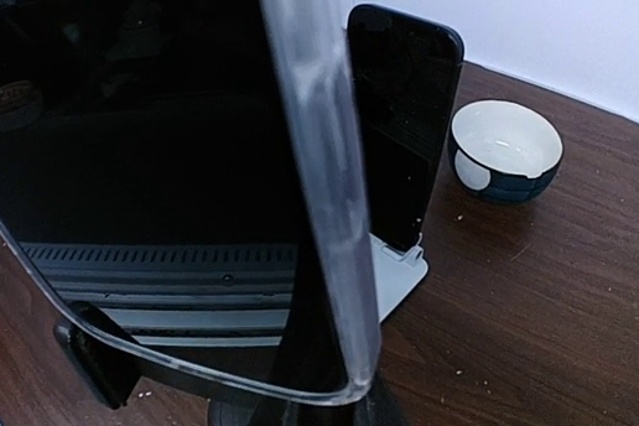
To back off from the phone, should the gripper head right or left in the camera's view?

left

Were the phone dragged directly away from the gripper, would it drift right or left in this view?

right

